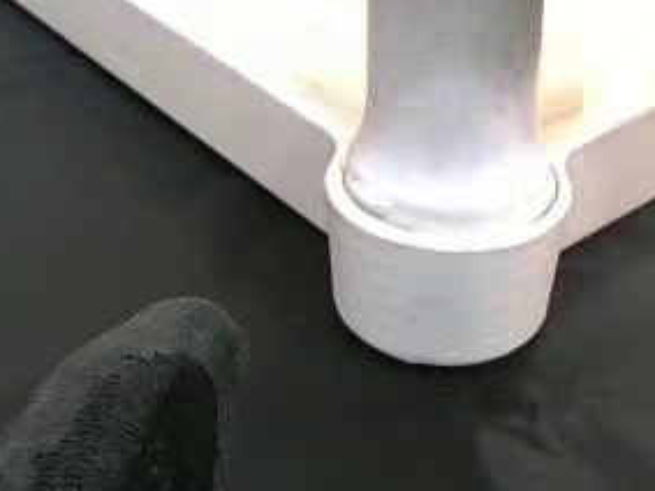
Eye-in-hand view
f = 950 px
Estimate the camera's range to the spot at pixel (373, 478). Measure in metres. Return JSON.
Answer:
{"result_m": 0.207}
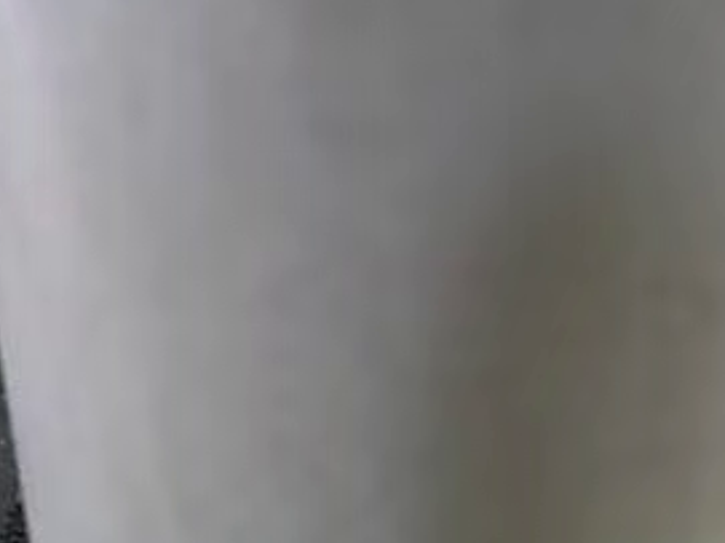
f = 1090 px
Estimate the camera's range to the spot at pixel (341, 504). Measure in metres. Return JSON.
Answer:
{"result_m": 0.053}
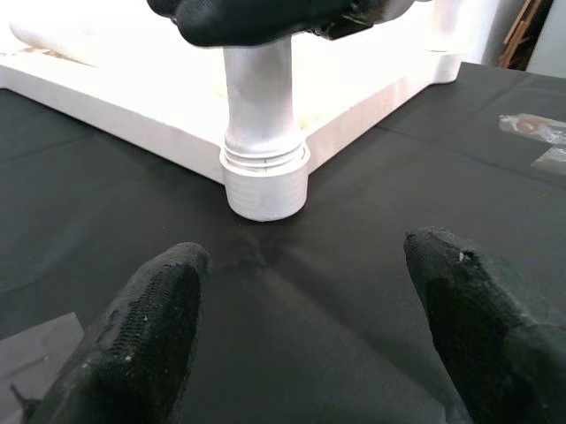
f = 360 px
Estimate the camera's range to the spot at pixel (475, 372). Measure in metres. Return JSON.
Answer:
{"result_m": 0.069}
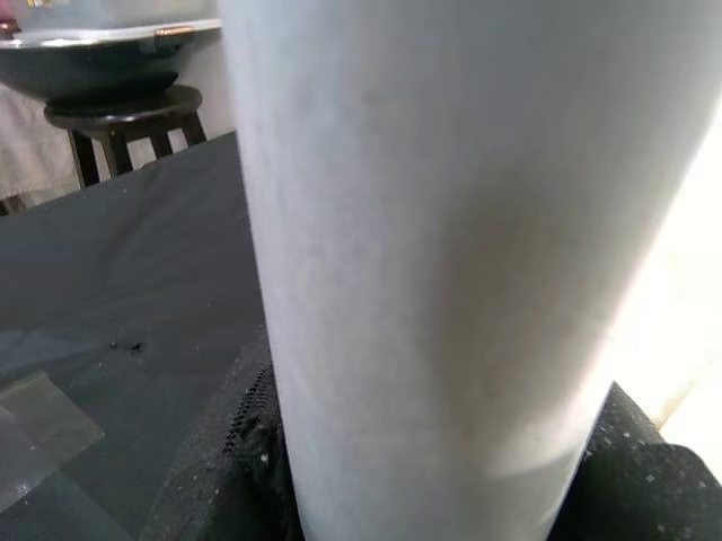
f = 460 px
Estimate the camera's range to the spot at pixel (282, 502). Measure in metres. Return JSON.
Answer:
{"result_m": 0.063}
